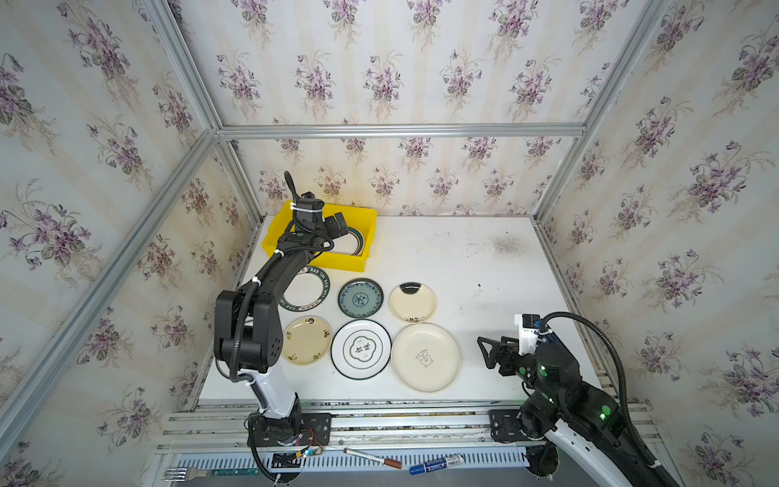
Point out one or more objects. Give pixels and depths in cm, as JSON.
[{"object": "large cream plate", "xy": [426, 357], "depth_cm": 85.9}, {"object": "aluminium rail base", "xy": [406, 434], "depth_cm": 73.9}]
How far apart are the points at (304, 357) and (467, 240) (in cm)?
72.5
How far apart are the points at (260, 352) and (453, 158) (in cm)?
91.6
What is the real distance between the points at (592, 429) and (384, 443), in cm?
45.9
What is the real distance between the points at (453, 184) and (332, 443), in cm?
95.7
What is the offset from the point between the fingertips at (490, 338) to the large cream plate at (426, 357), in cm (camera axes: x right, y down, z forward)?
-15.2, 8.8, 10.2
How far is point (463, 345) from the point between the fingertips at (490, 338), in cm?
14.6
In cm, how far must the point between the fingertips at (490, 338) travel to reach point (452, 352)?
14.9
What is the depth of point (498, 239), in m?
1.175
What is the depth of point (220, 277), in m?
1.008
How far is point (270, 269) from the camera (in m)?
0.560
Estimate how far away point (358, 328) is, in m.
0.908
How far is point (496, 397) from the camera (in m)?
0.803
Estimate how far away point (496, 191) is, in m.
1.224
